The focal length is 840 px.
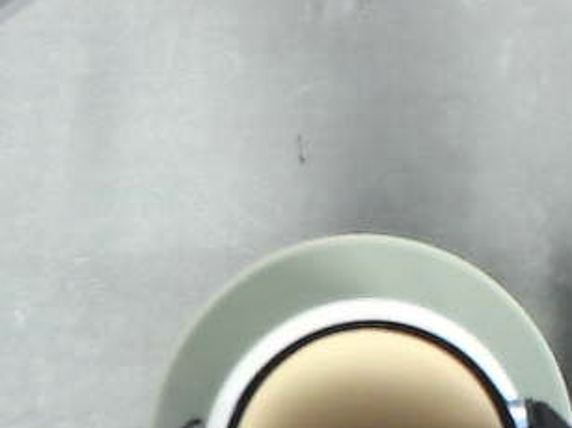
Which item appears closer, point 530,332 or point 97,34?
point 530,332

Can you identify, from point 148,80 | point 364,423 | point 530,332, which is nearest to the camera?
point 364,423

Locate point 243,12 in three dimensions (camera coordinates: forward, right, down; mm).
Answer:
(455, -22, -107)

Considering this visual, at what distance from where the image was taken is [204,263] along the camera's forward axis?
1.393 feet

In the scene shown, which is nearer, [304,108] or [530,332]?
[530,332]

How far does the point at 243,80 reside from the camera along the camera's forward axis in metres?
0.446

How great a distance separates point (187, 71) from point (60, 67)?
64 millimetres

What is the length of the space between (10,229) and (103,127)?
6.8 centimetres

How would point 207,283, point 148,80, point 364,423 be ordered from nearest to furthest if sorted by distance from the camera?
point 364,423
point 207,283
point 148,80

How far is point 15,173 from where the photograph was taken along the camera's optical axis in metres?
0.442

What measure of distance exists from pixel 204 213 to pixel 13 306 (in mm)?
100

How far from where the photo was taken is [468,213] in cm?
42.0

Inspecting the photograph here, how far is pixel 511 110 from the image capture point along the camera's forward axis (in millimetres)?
431

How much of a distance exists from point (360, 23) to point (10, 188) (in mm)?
197

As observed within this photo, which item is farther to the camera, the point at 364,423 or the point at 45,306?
the point at 45,306

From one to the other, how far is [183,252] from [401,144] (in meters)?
0.123

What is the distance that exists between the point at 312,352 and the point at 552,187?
336 millimetres

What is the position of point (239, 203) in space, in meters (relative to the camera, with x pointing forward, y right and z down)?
(0.430, -0.023, -0.005)

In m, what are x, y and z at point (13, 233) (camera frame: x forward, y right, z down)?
(0.435, -0.132, 0.010)

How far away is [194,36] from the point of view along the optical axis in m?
0.453

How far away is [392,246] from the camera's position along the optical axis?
0.447 ft

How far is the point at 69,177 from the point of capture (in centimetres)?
44.0

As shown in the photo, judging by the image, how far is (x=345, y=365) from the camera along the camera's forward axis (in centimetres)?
11.2
